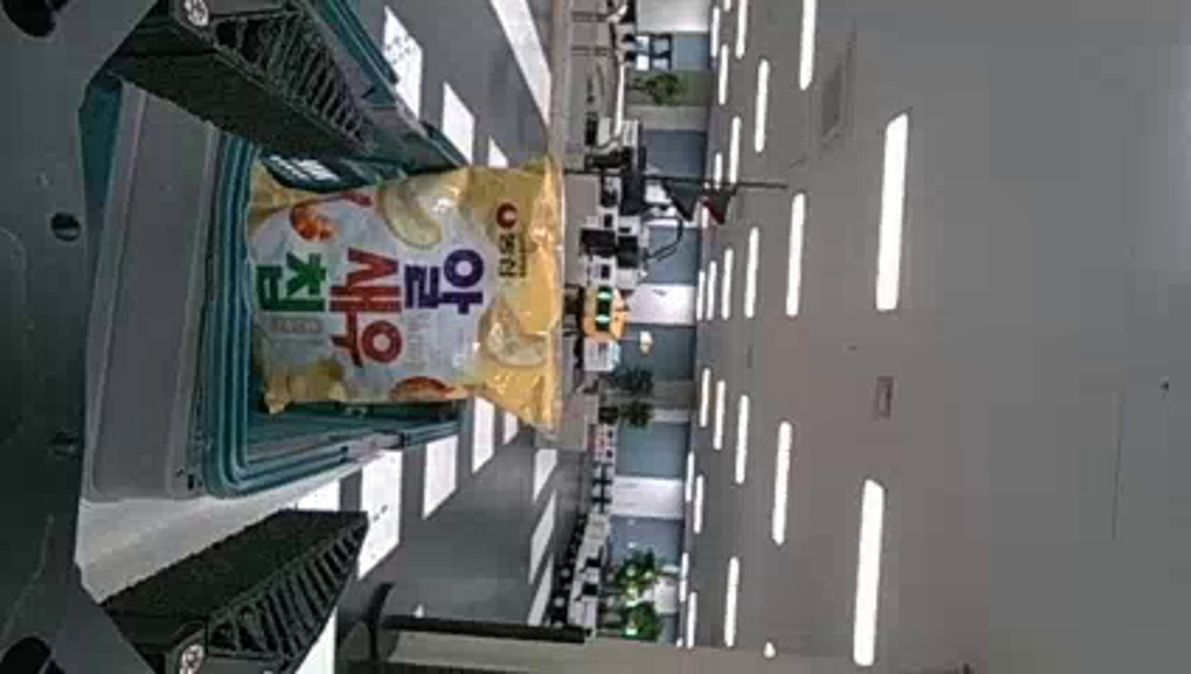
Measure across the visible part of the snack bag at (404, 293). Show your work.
Physical span ≈ 15.0 cm
Edge pixels: (404, 181), (404, 400)
Span in the image = 400 - 181 = 219 px
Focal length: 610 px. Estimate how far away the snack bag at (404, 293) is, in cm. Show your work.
Distance = focal length × physical span / span in the image = 610 × 15.0 / 219 = 41.8 cm
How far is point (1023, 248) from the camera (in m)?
2.647
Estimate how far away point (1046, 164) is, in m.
2.534
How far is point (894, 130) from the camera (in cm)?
404.6
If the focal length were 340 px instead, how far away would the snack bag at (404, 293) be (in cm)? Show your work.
Distance = focal length × physical span / span in the image = 340 × 15.0 / 219 = 23.3 cm
